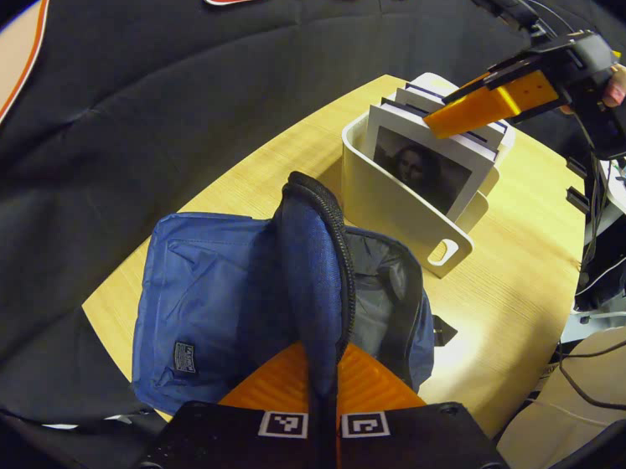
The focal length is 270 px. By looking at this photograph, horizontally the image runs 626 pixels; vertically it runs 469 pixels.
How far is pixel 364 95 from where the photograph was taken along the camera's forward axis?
1.954 ft

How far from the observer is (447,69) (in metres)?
0.625

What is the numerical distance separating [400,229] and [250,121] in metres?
0.334

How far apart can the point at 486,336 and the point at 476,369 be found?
0.065m

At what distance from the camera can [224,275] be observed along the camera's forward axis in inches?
12.63

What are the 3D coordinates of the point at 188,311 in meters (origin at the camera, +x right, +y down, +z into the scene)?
(-0.154, 0.109, 0.296)

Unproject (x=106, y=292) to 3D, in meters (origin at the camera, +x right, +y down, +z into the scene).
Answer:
(-0.390, 0.126, 0.384)

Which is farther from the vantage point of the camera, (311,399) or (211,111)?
(211,111)

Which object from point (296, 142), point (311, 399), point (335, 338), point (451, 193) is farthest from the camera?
point (296, 142)

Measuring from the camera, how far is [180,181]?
1.323 feet

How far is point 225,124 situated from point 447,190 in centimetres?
35.4

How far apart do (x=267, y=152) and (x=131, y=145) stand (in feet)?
0.966

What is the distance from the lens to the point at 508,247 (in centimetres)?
41.0

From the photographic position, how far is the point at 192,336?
28.2cm

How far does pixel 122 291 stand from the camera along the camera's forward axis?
38.9cm

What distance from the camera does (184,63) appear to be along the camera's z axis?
0.238 metres

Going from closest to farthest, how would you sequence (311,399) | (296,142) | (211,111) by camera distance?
(311,399)
(211,111)
(296,142)

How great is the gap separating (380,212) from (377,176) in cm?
7.3

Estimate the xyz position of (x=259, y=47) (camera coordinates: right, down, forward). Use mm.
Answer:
(-82, -321, 306)

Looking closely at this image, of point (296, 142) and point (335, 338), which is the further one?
point (296, 142)

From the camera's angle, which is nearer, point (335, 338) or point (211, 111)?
point (335, 338)

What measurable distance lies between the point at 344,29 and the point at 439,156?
370mm

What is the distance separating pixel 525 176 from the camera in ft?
1.618
